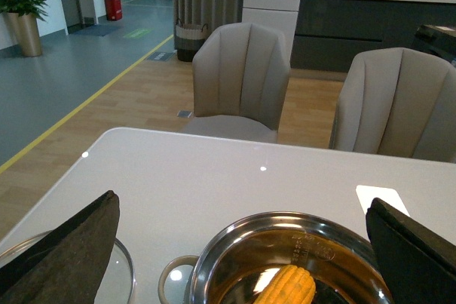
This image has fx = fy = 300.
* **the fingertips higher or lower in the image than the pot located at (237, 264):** higher
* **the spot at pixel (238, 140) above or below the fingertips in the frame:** above
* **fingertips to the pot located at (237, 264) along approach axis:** 16.7 cm
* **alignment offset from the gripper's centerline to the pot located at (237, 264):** 2.1 cm right, then 24.8 cm down
